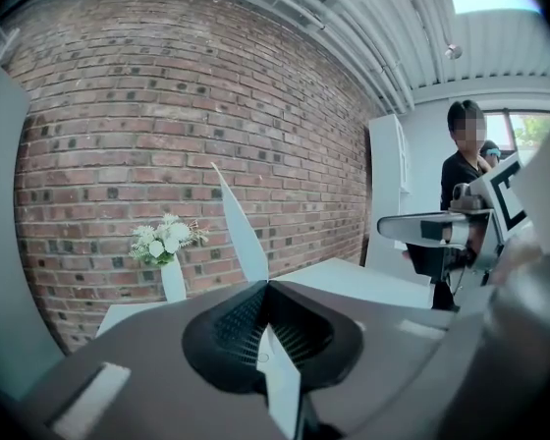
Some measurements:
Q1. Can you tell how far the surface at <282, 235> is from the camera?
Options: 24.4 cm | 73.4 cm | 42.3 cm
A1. 73.4 cm

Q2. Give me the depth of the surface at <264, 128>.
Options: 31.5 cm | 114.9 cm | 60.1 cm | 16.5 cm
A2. 60.1 cm

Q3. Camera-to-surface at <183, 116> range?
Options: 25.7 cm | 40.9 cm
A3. 40.9 cm

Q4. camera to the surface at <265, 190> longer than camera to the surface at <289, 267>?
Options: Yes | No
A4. No

